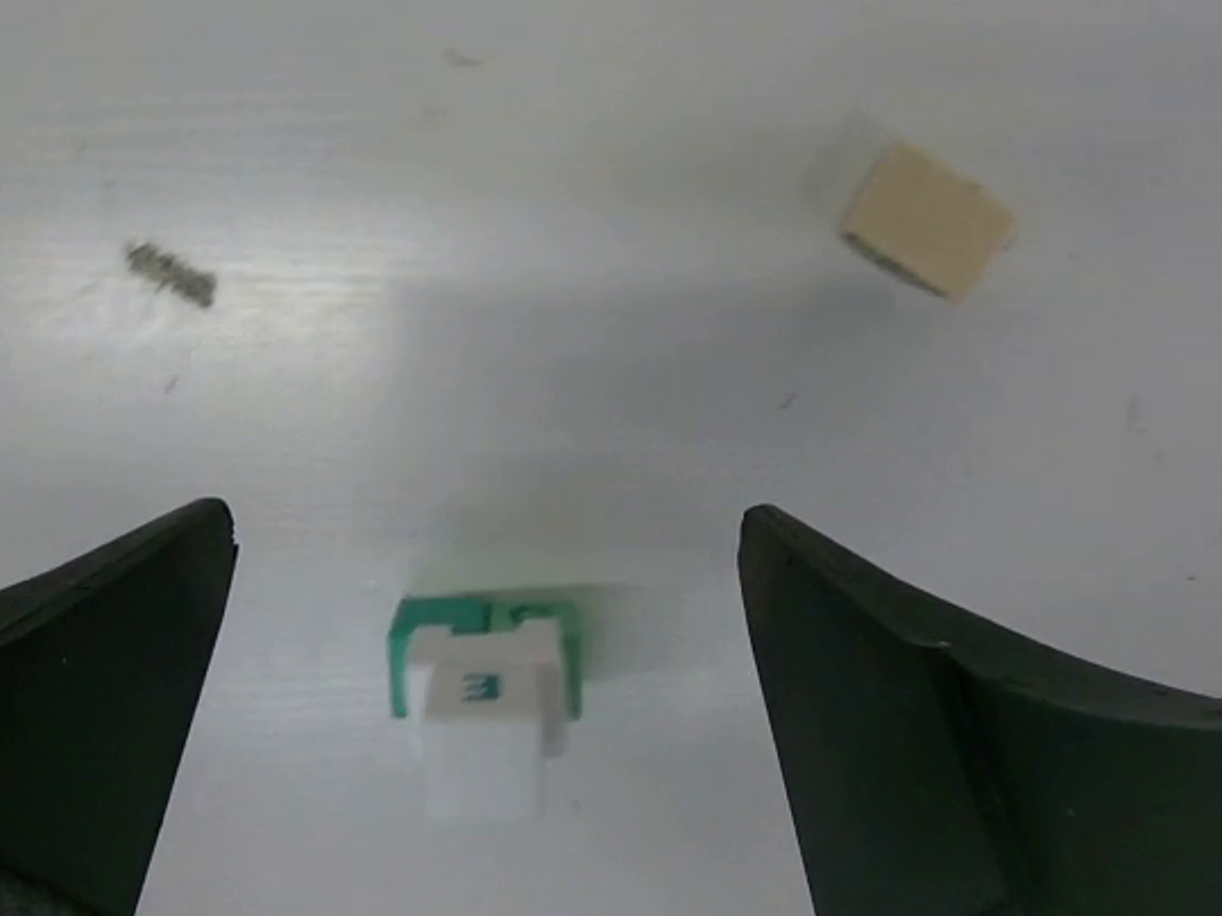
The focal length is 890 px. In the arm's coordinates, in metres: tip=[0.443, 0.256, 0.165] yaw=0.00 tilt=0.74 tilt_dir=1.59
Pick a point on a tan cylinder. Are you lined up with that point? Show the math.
Tan cylinder: at (928, 218)
Spot straight below the gripper: (511, 412)
Gap right in the picture ~ 0.125 m
Gap up in the picture ~ 0.061 m
Picture right, in the arm's axes = (cos(yaw), sin(yaw)) = (cos(0.00), sin(0.00)) = (1.000, 0.000)
Picture up, in the arm's axes = (-sin(yaw), cos(yaw)) = (0.000, 1.000)
Move = gap right * picture right + gap up * picture up = 0.125 * (1.000, 0.000) + 0.061 * (0.000, 1.000) = (0.125, 0.061) m
Goal = tip + move = (0.443, 0.256) + (0.125, 0.061) = (0.568, 0.317) m
Distance to move = sqrt(0.125**2 + 0.061**2) = 0.139 m
Lined up (within 0.02 m)? 0.139 >= 0.02, so no
